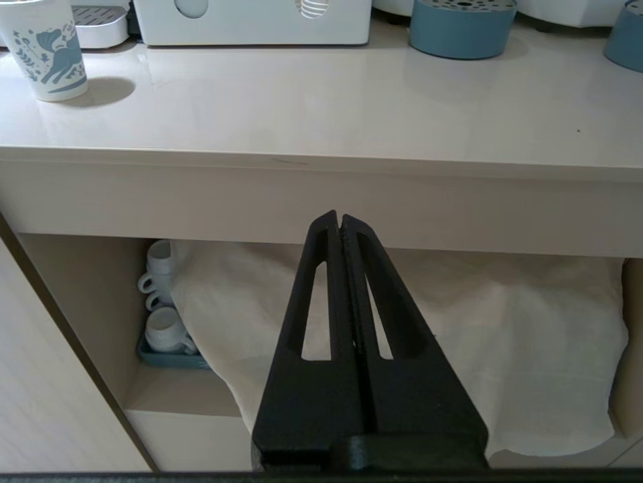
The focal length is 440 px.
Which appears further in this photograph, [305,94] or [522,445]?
[522,445]

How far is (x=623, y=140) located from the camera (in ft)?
1.26

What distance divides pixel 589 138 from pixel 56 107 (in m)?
0.49

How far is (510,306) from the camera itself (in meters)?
0.63

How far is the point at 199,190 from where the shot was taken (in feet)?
1.26

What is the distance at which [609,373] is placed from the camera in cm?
68.8

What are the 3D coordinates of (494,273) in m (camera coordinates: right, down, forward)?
(0.250, 0.045, 0.642)

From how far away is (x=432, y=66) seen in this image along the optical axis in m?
0.51

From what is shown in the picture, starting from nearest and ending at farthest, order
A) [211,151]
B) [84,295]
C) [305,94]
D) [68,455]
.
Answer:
1. [211,151]
2. [305,94]
3. [84,295]
4. [68,455]

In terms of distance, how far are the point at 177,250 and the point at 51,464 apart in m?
0.52

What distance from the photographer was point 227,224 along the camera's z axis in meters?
0.41

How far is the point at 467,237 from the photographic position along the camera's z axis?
41.5cm

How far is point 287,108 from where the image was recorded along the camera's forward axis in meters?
0.42

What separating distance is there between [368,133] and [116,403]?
585 mm

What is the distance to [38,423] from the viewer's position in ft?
2.31

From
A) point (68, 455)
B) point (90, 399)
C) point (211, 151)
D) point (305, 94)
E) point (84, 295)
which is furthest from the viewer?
point (68, 455)

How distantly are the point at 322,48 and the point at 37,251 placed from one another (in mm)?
412

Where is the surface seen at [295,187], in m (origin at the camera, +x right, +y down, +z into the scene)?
(-0.023, -0.048, 0.379)

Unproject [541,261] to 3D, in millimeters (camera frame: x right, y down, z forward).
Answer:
(324, 29, 655)

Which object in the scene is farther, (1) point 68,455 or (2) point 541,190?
(1) point 68,455

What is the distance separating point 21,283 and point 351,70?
0.44m

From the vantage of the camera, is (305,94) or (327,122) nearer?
(327,122)

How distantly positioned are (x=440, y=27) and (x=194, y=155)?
0.33 metres
